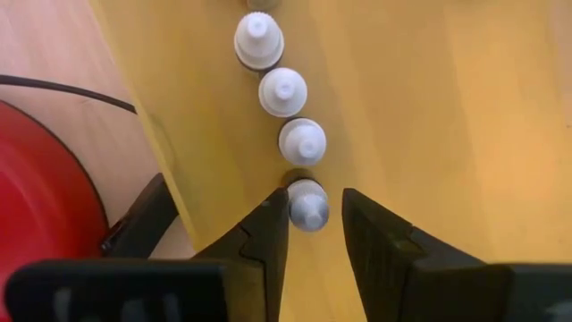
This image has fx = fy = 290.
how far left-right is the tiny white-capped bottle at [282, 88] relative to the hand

0.011 m to the left.

